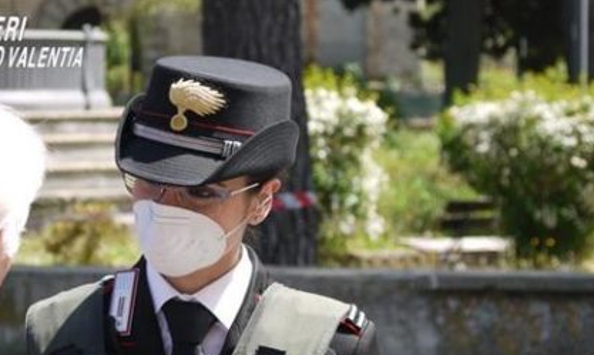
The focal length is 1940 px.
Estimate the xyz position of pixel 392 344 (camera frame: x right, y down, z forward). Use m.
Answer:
(0.51, 0.90, 10.42)

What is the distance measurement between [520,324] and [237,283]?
735 cm

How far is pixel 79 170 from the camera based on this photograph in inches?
604

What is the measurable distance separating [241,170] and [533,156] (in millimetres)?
10286

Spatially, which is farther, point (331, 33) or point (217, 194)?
point (331, 33)

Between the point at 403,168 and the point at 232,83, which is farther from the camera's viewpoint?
the point at 403,168

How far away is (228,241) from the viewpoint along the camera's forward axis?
326 centimetres

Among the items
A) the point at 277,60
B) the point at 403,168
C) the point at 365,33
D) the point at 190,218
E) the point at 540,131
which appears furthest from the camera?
the point at 365,33

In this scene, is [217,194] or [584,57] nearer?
[217,194]

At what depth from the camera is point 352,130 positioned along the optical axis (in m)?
14.4

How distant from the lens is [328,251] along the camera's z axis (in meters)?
14.4

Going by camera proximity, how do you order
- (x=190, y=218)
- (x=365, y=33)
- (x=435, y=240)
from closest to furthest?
(x=190, y=218) < (x=435, y=240) < (x=365, y=33)

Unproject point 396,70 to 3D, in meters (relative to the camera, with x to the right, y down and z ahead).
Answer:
(2.50, -2.68, 48.60)

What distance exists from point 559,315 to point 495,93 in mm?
4082

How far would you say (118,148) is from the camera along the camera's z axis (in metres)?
3.33

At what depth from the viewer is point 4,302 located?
1035 centimetres

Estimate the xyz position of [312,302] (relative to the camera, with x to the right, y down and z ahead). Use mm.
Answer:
(26, 204, 3152)

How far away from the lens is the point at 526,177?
13418 mm

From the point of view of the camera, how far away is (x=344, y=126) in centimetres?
1435

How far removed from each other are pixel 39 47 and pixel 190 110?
342cm

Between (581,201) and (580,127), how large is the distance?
53cm

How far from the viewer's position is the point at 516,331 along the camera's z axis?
1048 centimetres

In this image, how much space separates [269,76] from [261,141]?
18cm
